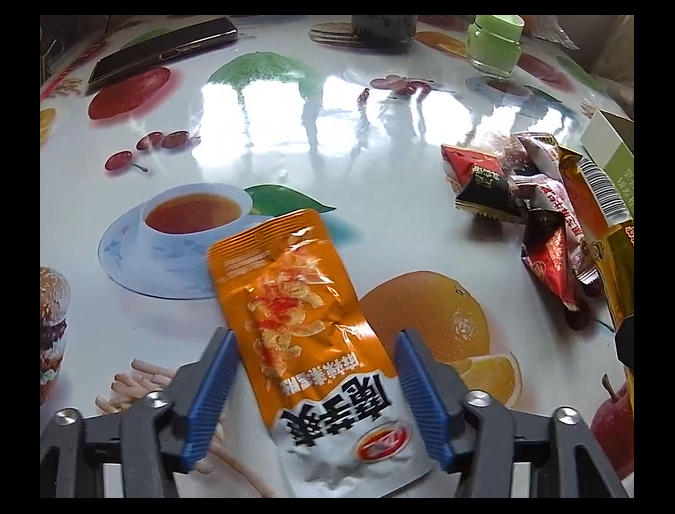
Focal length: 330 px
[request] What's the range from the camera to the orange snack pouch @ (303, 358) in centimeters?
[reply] The orange snack pouch @ (303, 358) appears at a camera distance of 11.4 cm.
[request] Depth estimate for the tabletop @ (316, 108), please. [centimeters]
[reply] The range from the camera to the tabletop @ (316, 108) is 20.0 cm.
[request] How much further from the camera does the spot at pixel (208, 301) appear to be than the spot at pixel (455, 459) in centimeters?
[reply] The depth of the spot at pixel (208, 301) exceeds that of the spot at pixel (455, 459) by 6.6 cm.
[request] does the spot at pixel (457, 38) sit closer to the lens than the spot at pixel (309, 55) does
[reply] No
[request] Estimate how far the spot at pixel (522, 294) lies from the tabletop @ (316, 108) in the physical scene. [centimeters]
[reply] From the tabletop @ (316, 108) to the spot at pixel (522, 294) it is 16.6 cm.
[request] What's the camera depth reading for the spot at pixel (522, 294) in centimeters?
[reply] In camera coordinates, the spot at pixel (522, 294) has a depth of 13.9 cm.
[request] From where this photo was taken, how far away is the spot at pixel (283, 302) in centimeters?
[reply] Relative to the camera, the spot at pixel (283, 302) sits at a depth of 12.4 cm.
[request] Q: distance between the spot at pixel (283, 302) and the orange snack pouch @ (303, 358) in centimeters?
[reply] The orange snack pouch @ (303, 358) lies at a distance from the spot at pixel (283, 302) of about 2.3 cm.
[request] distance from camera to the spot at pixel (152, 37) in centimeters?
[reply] From where the picture was taken, the spot at pixel (152, 37) is about 28.9 cm away.
